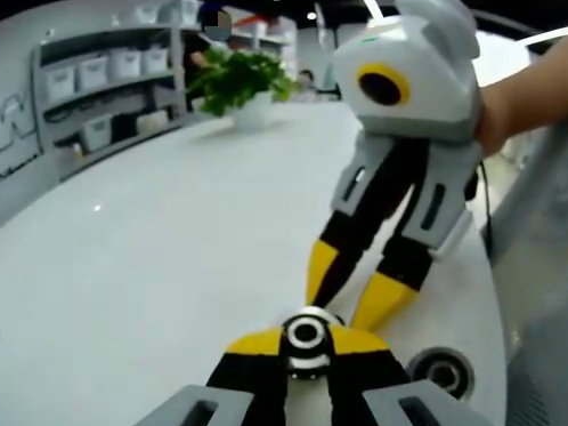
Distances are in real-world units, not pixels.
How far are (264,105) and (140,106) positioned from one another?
2317mm

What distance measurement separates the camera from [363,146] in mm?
153

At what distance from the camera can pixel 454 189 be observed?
0.328 ft

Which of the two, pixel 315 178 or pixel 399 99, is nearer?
pixel 399 99

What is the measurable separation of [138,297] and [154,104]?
2.92 metres

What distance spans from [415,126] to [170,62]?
2706mm

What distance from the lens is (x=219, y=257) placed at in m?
0.22

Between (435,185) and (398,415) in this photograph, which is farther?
(435,185)

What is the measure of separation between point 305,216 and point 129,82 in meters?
2.23

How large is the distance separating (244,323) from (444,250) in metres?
0.13

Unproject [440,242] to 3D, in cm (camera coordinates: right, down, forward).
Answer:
(7.5, 1.4, 10.0)

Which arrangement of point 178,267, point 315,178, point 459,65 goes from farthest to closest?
point 315,178
point 178,267
point 459,65

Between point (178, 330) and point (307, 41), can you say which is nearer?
point (178, 330)

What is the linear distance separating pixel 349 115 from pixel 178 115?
2.42 metres

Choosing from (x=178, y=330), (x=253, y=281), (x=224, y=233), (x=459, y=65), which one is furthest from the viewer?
(x=224, y=233)

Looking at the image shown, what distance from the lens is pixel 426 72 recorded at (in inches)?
3.14

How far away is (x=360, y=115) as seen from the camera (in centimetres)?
13.1

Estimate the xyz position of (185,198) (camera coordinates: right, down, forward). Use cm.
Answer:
(-15.0, -2.3, 34.9)

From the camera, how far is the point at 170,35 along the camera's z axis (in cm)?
187.5

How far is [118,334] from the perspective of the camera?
0.464 ft

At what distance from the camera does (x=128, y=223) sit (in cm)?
29.9

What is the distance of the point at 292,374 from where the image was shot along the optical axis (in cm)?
10.5

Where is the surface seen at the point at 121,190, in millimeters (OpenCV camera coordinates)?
(-344, -49, 430)
